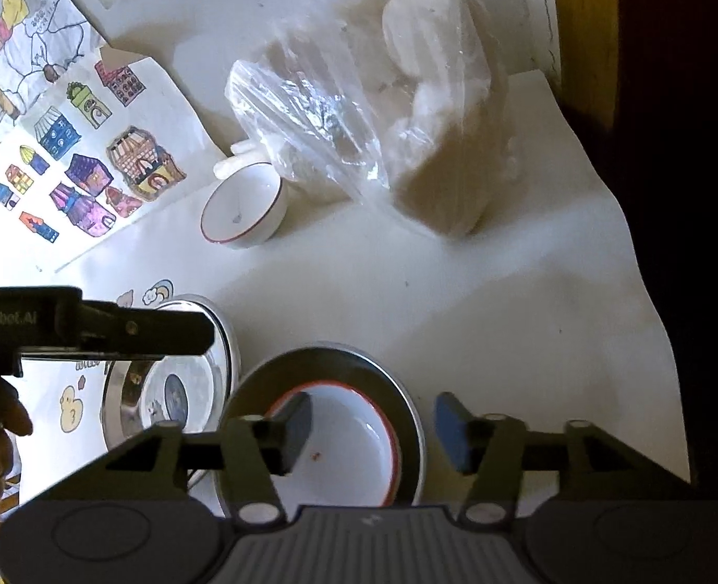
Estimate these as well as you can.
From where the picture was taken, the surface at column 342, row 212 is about 327 millimetres away.
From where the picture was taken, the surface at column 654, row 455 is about 155 millimetres away.
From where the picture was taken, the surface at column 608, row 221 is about 225 millimetres away.
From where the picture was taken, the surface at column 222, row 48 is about 299 millimetres away.
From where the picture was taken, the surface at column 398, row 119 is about 216 millimetres away.
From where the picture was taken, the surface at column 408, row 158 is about 214 millimetres away.
